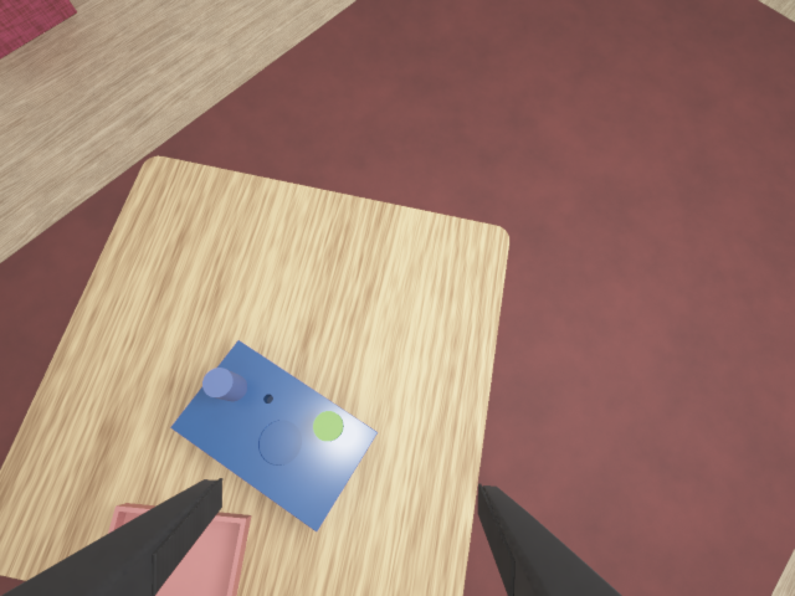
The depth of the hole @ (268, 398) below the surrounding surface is 13 millimeters.
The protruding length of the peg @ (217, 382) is 39 millimeters.
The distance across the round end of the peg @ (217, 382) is 23 millimeters.
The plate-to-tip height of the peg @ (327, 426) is 13 millimeters.
